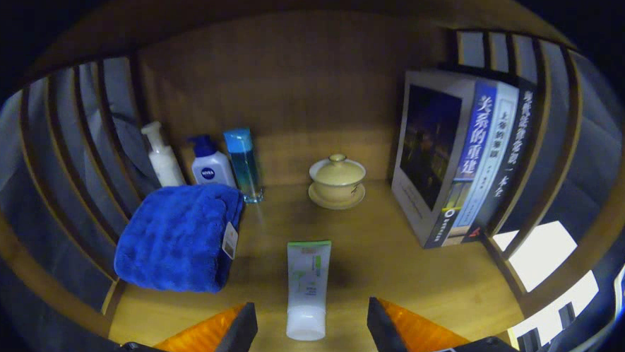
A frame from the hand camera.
What distance is point (387, 84) from the camera at (centimeters)?
35.8
What distance is point (187, 348) from the camera at (centimeters)?
6.4
What distance is point (127, 138) from the camera at (centimeters)?
29.7
What distance is point (169, 330) from the camera at (centimeters)?
17.8
What distance is point (144, 136) from the camera at (centimeters)?
33.1
What distance is point (357, 338) from the camera at (centimeters)?
17.8
